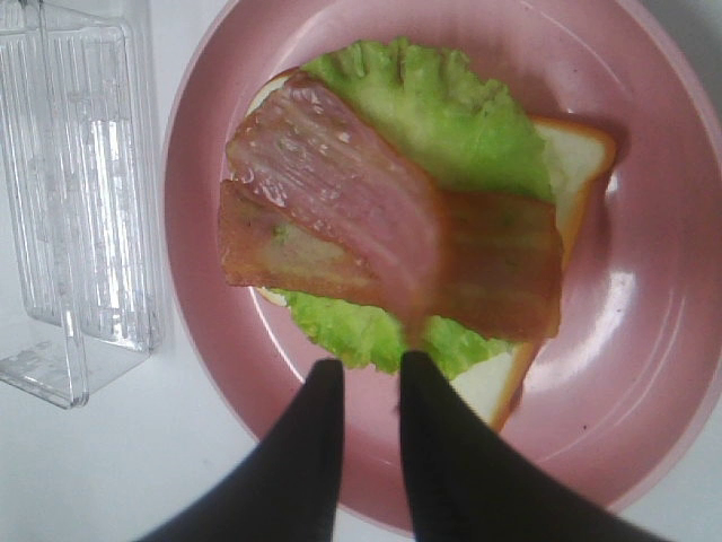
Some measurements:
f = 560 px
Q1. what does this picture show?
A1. it shows a gripper over a pink dish where an open sandwich is being put together, with a clear plastic container off to the side.

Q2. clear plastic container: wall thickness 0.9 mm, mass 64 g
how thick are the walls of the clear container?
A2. the walls of the clear container are 0.9 mm thick.

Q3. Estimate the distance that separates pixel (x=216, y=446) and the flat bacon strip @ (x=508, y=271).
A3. ~0.206m

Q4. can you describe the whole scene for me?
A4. a pink round dish holds a slice of bread topped with green lettuce and strips that look like bacon. a clear plastic container sits to the left on a white surface. dark gripper fingers reach in from the bottom, and one of the strips looks held up close to them.

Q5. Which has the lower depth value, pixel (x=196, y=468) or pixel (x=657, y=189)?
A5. Pixel (x=657, y=189)

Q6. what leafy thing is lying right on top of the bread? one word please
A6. lettuce

